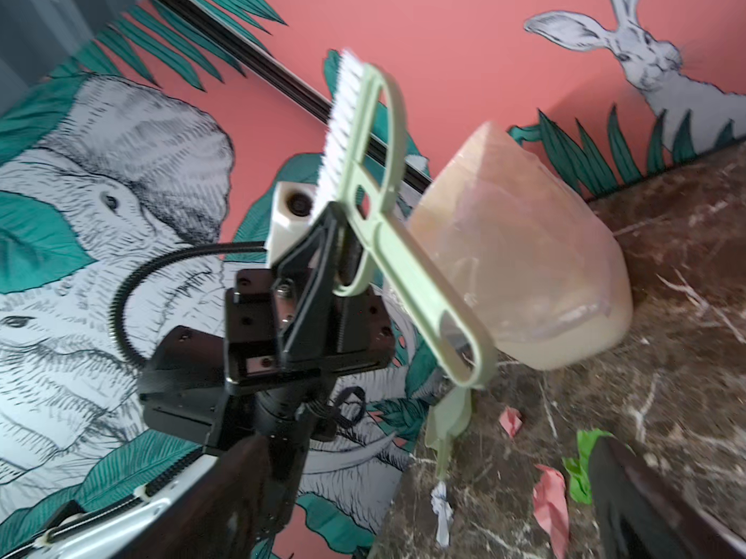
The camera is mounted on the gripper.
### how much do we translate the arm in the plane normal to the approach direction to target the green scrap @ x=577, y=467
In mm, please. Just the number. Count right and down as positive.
[170, 288]

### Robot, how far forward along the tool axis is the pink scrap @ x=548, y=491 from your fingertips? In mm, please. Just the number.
192

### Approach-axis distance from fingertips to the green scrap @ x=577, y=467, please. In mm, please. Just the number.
190

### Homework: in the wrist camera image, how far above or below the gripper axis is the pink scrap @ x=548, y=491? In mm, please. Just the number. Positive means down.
331

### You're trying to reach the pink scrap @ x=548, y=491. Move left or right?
right

